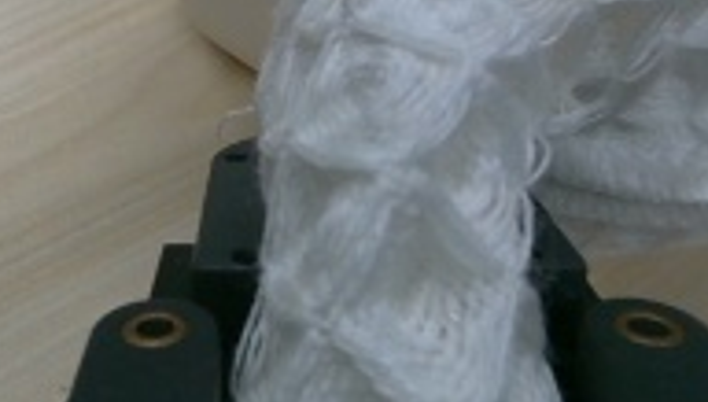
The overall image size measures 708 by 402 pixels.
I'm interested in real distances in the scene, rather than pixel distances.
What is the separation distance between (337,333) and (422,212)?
0.013 meters

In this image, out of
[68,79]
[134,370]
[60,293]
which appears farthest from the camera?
[68,79]

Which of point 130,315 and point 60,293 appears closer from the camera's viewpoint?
point 130,315

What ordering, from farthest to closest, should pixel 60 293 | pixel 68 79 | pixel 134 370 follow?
pixel 68 79, pixel 60 293, pixel 134 370

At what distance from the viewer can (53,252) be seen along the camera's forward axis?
217mm

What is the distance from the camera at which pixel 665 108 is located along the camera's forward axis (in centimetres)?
9.6

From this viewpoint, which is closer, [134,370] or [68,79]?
[134,370]

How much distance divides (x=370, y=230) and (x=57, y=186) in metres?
0.180

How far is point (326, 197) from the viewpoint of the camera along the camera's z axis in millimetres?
74

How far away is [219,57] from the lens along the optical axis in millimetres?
260

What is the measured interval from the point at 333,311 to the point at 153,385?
0.054ft

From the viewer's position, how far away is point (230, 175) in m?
0.101

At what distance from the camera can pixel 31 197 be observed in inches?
8.88

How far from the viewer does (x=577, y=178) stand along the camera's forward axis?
0.103 meters

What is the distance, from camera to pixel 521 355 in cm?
7.2

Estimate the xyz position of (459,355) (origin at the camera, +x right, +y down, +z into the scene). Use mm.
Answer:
(9, 13, 69)

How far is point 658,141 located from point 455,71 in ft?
0.122

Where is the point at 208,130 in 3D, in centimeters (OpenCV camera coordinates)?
(-4.5, -2.2, 24.3)

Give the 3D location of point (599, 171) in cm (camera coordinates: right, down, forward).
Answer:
(3.0, -0.4, 10.1)

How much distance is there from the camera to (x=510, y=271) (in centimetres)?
7.3

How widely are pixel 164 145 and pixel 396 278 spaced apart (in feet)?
0.589

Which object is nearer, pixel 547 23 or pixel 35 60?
pixel 547 23

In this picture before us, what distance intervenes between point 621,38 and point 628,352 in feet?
0.105
